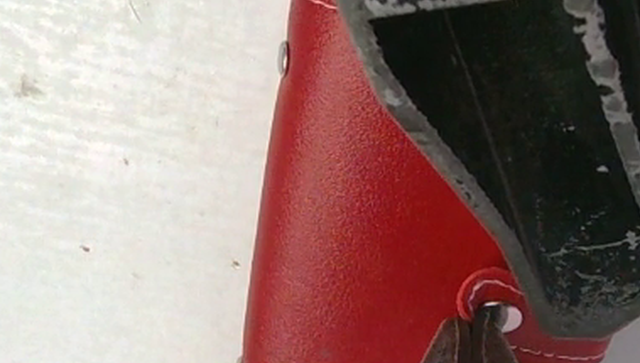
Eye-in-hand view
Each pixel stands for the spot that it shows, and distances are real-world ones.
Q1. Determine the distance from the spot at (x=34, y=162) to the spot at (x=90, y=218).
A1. around 16 millimetres

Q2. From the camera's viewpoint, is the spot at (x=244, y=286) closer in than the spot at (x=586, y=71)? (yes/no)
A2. no

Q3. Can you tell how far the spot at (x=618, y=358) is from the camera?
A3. around 169 millimetres

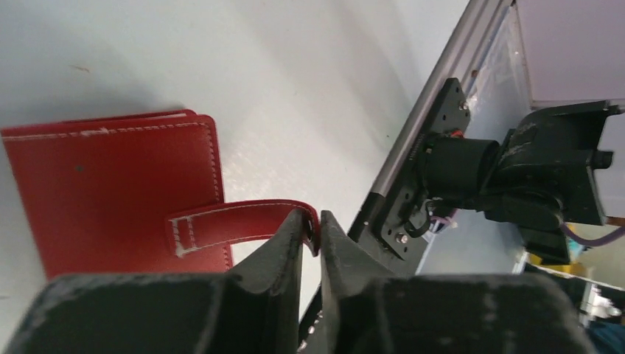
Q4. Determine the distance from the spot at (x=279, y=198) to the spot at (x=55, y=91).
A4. around 131 millimetres

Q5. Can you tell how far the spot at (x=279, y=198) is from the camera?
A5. around 218 millimetres

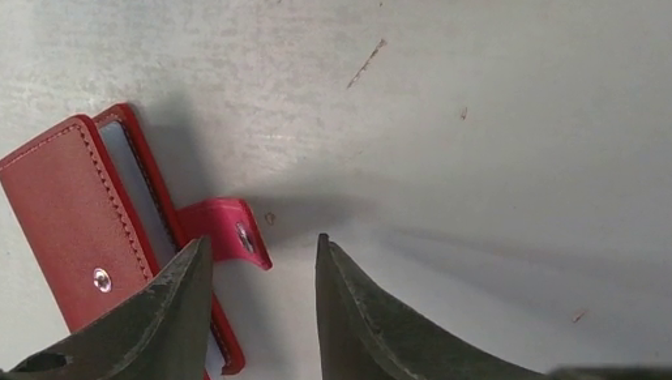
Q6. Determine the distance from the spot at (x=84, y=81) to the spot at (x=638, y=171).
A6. around 169 millimetres

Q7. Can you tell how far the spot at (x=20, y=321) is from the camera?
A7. around 266 millimetres

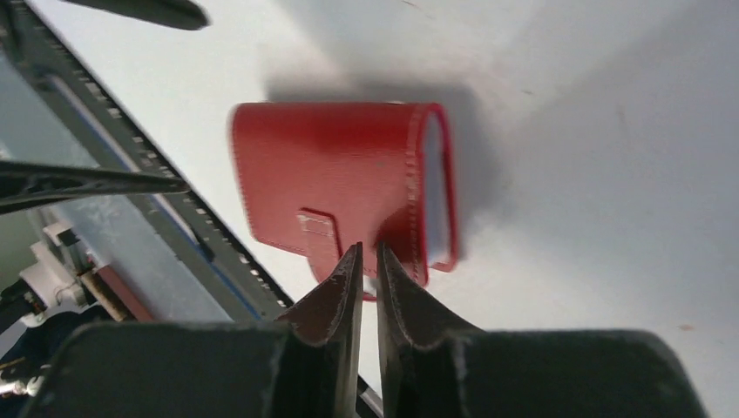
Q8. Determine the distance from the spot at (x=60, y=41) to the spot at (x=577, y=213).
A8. around 402 millimetres

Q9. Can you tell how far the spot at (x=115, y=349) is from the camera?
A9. around 31 millimetres

